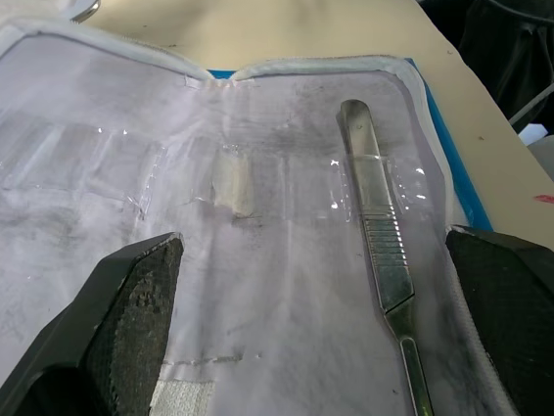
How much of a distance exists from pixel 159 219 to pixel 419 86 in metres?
0.10

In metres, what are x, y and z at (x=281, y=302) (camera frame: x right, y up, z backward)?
(0.001, -0.023, -0.093)

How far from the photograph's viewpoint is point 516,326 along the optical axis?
2.83 inches

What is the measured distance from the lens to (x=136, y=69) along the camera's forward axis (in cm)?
15.5

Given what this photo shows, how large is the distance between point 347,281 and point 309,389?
0.091 ft

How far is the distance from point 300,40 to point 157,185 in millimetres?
114

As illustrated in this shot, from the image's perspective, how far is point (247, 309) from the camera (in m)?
0.09

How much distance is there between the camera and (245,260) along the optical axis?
0.10 metres

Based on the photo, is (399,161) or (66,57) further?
(66,57)

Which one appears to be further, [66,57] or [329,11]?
[329,11]

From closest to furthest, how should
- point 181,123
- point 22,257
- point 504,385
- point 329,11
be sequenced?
1. point 504,385
2. point 22,257
3. point 181,123
4. point 329,11

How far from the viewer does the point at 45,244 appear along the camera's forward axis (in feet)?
0.34

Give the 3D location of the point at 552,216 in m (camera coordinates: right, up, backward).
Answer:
(0.077, -0.002, -0.106)

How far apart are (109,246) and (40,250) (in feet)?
0.06

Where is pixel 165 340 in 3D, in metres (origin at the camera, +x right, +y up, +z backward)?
(-0.025, -0.029, -0.086)

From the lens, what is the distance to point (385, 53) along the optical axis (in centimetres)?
17.2

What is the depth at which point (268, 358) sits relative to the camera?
0.278 feet

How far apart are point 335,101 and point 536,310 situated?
9.7cm

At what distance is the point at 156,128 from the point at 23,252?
2.24 inches

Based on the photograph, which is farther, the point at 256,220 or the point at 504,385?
the point at 256,220

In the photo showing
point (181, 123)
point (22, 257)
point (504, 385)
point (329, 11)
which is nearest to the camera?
point (504, 385)

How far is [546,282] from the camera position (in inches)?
2.57

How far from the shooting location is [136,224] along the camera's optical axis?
0.11 meters
